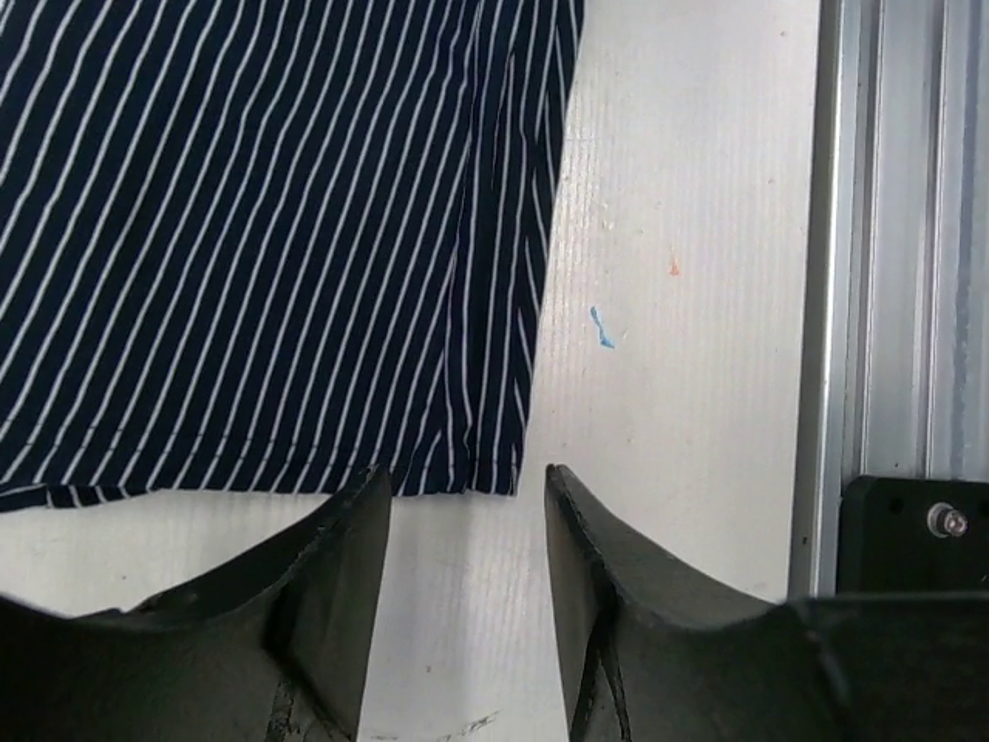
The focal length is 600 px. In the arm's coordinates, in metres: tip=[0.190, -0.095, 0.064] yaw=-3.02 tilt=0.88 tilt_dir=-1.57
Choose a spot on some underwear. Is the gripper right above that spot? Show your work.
Underwear: at (261, 232)
Spot straight below the gripper: (454, 454)
Error right in the image ≈ -0.063 m
Error up in the image ≈ 0.071 m
Image right, in the arm's axes = (cos(yaw), sin(yaw)) = (cos(-3.02), sin(-3.02)) = (-0.993, -0.121)
Image up, in the arm's axes = (-sin(yaw), cos(yaw)) = (0.121, -0.993)
Move = error right · image right + error up · image up = -0.063 · (-0.993, -0.121) + 0.071 · (0.121, -0.993) = (0.071, -0.063) m
Goal = tip + move = (0.190, -0.095) + (0.071, -0.063) = (0.261, -0.158) m
Length of the move = √(0.071² + (-0.063)²) = 0.095 m
Lined up (within 0.02 m)? 0.095 ≥ 0.02, so no
